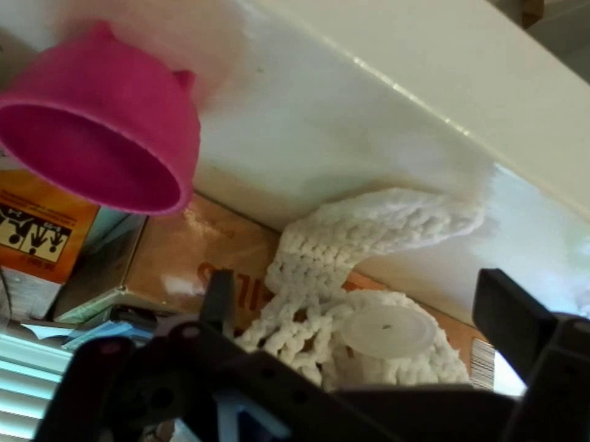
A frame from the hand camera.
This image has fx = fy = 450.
The picture puts the pink cup at (x=122, y=86) at a depth of 11 cm.
The distance from the camera to the pale button at (x=386, y=332) is 17 cm.
Looking at the spot at (x=453, y=53) and the spot at (x=295, y=282), the one further back is the spot at (x=295, y=282).
Looking through the camera, the spot at (x=468, y=409) is about 9 cm away.
Seen from the camera, the spot at (x=512, y=267) lies at a depth of 21 cm.
Depth-wise, of the spot at (x=345, y=209) and the spot at (x=414, y=107), the nearer is the spot at (x=414, y=107).
